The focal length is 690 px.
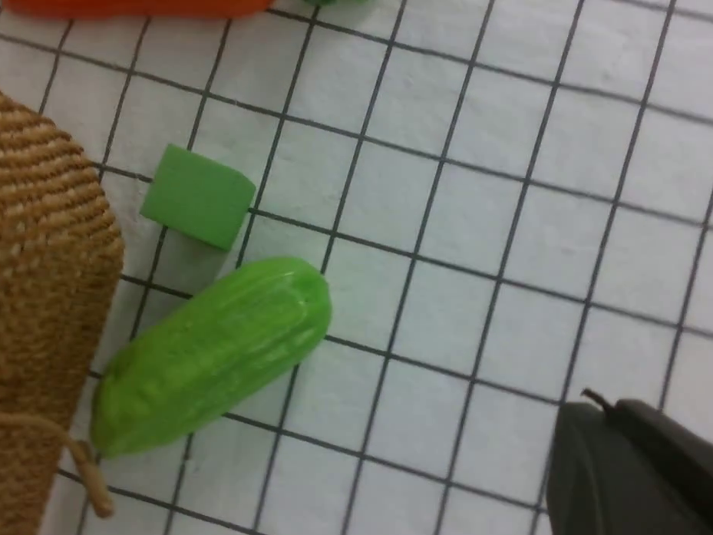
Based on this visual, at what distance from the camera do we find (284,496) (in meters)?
0.318

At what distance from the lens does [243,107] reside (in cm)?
34.3

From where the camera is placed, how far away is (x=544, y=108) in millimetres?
326

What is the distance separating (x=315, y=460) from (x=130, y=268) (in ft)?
0.421

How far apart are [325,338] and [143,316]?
90 mm

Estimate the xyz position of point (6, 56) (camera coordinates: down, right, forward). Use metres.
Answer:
(-0.111, -0.184, 0.363)

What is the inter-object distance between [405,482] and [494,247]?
4.49 inches

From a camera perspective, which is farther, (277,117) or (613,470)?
(277,117)

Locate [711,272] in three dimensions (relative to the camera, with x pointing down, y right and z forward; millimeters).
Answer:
(2, 154, 308)

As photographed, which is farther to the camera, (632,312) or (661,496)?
(632,312)

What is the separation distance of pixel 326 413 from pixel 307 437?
1.5 cm

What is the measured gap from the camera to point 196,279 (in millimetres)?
333

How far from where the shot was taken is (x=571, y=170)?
12.64 inches

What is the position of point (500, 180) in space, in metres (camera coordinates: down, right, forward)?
(-0.040, 0.066, 0.324)

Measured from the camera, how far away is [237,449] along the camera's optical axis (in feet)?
1.060

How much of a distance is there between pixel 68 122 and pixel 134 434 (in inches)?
6.54

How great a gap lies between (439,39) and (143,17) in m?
0.150

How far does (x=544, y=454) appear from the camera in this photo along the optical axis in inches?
12.06

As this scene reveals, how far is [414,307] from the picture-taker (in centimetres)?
32.1

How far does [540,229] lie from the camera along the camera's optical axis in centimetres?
31.9

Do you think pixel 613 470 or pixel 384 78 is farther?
pixel 384 78
